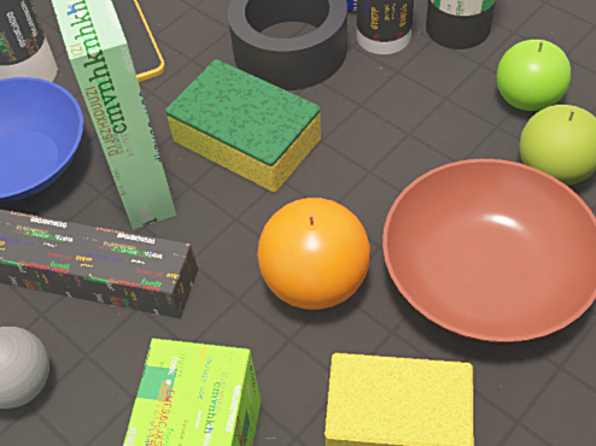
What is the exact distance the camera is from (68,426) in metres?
0.59

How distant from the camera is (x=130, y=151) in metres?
0.61

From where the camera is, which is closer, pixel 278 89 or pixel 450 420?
pixel 450 420

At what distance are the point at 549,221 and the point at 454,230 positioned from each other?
0.234 ft

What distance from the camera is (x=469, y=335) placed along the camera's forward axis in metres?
0.57

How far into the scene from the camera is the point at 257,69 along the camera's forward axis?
0.75m

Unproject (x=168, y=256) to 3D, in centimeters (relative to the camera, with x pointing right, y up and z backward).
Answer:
(-9.5, -2.4, -62.0)

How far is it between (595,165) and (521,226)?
7.2 cm

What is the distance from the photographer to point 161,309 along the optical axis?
2.054 ft

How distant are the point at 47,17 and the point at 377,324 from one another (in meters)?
0.47

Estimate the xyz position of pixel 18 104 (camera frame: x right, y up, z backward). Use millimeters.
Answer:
(-247, 105, -742)

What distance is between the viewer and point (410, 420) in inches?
21.12

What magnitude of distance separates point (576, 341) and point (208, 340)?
0.27m

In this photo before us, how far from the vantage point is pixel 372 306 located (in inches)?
24.81

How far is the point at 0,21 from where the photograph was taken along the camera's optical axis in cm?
70.5
